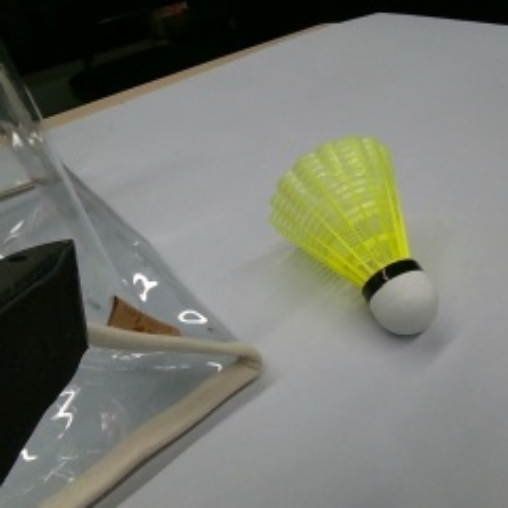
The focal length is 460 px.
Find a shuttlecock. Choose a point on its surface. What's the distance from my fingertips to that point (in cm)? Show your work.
Where the fingertips would meet: pixel (314, 284), depth ~ 11.4 cm
Shuttlecock: pixel (335, 200), depth ~ 19.4 cm
Forward = object depth - fingertip depth = 19.4 - 11.4 = 8.0 cm
Right of the fingertips ~ 1.6 cm
Down from the fingertips ~ -3.0 cm
Total distance = sqrt(forward**2 + right**2 + down**2) = sqrt(8.0**2 + 1.6**2 + (-3.0)**2) = 8.7 cm
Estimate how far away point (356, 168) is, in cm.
19.7
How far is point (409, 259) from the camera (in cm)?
18.5
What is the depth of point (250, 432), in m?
0.161
